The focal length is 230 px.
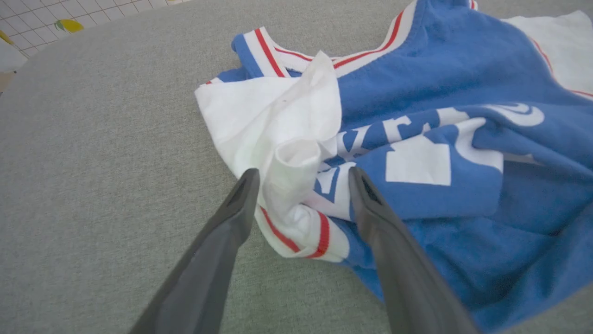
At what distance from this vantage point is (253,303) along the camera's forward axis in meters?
0.125

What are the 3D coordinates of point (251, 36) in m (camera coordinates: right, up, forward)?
(-0.034, 0.096, 0.178)

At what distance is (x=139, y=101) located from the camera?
0.198 m

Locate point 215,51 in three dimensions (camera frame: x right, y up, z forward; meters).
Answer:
(-0.078, 0.105, 0.219)

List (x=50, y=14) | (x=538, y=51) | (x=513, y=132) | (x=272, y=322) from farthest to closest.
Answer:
1. (x=50, y=14)
2. (x=538, y=51)
3. (x=272, y=322)
4. (x=513, y=132)

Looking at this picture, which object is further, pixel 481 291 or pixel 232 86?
pixel 232 86

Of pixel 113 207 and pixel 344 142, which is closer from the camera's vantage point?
pixel 344 142

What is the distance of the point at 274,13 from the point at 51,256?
0.287 m

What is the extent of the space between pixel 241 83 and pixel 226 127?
0.128 feet

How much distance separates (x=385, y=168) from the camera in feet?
0.342

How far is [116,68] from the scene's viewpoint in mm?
229

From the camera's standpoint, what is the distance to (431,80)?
13.3 centimetres

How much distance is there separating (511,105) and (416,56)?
2.27 inches

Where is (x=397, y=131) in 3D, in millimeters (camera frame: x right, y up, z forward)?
(52, 14, 115)

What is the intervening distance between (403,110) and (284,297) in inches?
5.09

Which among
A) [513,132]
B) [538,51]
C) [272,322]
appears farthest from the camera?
[538,51]

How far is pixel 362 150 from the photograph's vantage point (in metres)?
0.123

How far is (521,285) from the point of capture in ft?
0.307

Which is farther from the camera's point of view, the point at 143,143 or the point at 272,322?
the point at 143,143

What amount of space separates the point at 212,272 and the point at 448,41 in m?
0.182

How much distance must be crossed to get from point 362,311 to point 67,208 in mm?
214

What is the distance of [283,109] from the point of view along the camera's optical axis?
0.424 ft

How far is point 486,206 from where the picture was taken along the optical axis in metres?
0.093
